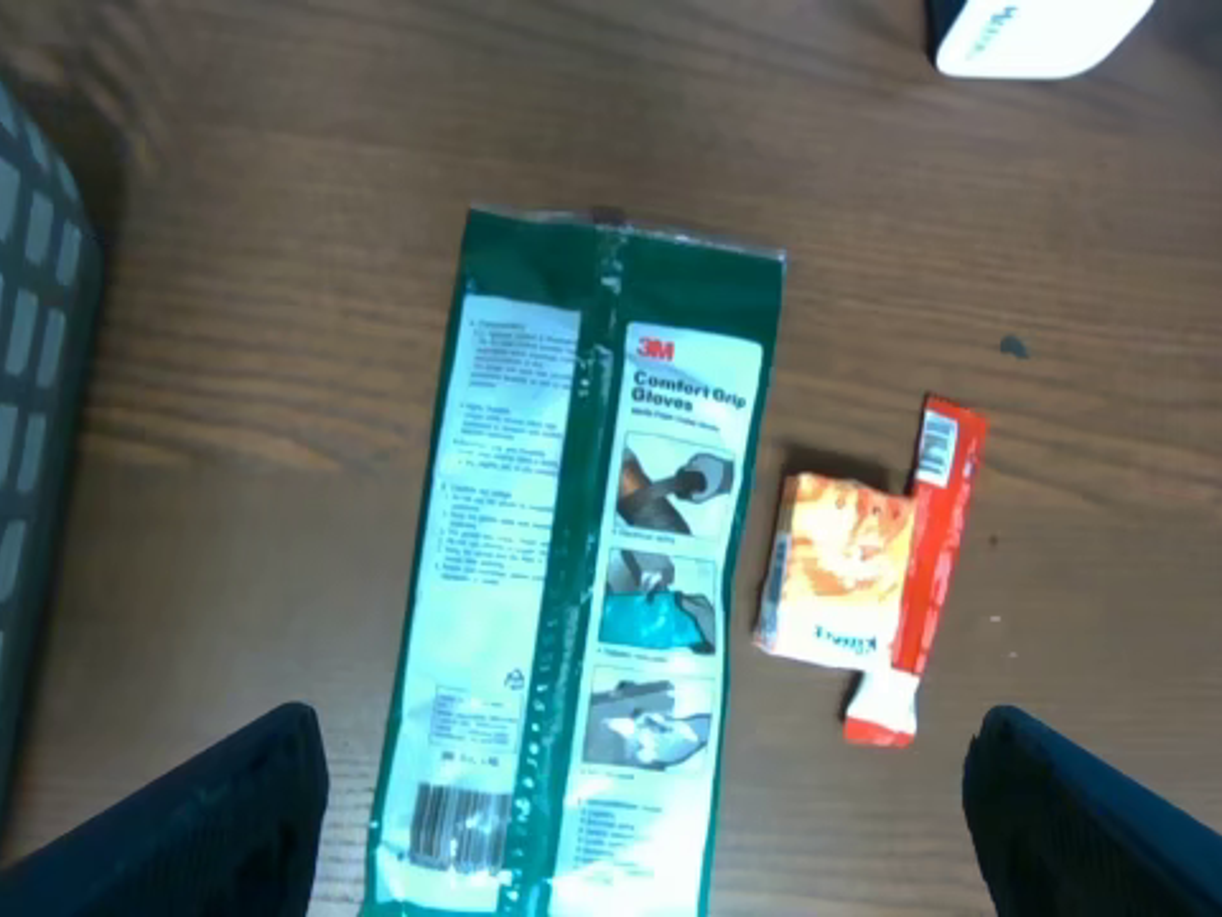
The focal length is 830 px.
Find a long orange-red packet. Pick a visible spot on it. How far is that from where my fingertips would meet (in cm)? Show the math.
Where the fingertips would meet: at (631, 752), depth ~ 9.5 cm
Long orange-red packet: at (879, 724), depth ~ 35.5 cm
Forward = object depth - fingertip depth = 35.5 - 9.5 = 26.0 cm
Right of the fingertips ~ 10.4 cm
Down from the fingertips ~ 8.0 cm
Distance = sqrt(forward**2 + right**2 + down**2) = sqrt(26.0**2 + 10.4**2 + 8.0**2) = 29.1 cm
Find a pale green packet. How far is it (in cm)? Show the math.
Location: (546, 801)
Edge pixels: (416, 558), (729, 597)
Apparent size = sqrt((729 - 416)**2 + (597 - 558)**2) = 315 px
Actual size ~ 12.8 cm
Distance from the camera = focal length * actual size / apparent size = 830 * 12.8 / 315 = 33.7 cm
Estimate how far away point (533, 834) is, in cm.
32.0
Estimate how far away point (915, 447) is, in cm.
37.6
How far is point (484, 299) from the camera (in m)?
0.346
